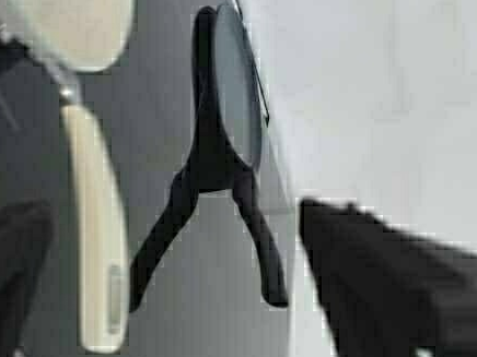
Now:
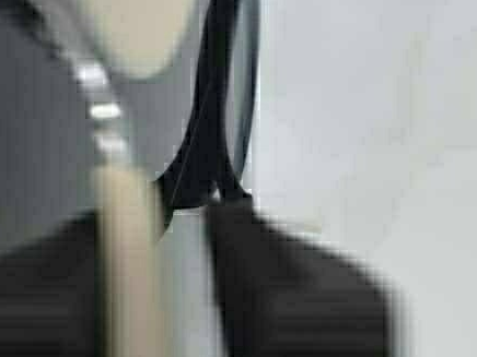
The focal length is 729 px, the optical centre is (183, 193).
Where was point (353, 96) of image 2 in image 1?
[351, 82]
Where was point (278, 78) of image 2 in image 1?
[284, 80]
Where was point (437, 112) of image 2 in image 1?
[425, 80]
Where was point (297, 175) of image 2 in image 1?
[323, 160]
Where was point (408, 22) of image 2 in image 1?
[378, 10]
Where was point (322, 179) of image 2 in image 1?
[345, 159]
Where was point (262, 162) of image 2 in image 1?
[290, 155]
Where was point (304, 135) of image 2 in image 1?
[320, 125]
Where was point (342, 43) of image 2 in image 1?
[329, 40]
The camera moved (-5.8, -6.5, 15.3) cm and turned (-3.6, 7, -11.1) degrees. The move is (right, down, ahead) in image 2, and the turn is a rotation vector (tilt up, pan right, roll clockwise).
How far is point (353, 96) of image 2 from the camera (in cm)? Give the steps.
Match in image 1: (351, 82)
Lens distortion: small
Corrected for the turn = (351, 82) rotated by (3.6, -7, 11.1) degrees = (283, 64)
Disparity in x = 283 − 353 = -70 px
Pixels from centre = 283 − 183 = 100 px
Depth = (focal length × move right − pixels from centre × move ahead) / disparity = (729 × (-5.8) − 100 × 15.3) / (-70) = (-4228.2 − 1530) / (-70) = -5758.2 / (-70) = 82.3 cm
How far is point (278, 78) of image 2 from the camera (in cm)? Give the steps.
Match in image 1: (284, 80)
Lens distortion: small
Corrected for the turn = (284, 80) rotated by (3.6, -7, 11.1) degrees = (220, 47)
Disparity in x = 220 − 278 = -58 px
Pixels from centre = 220 − 183 = 37 px
Depth = (focal length × move right − pixels from centre × move ahead) / disparity = (729 × (-5.8) − 37 × 15.3) / (-58) = (-4228.2 − 566.1) / (-58) = -4794.3 / (-58) = 82.7 cm
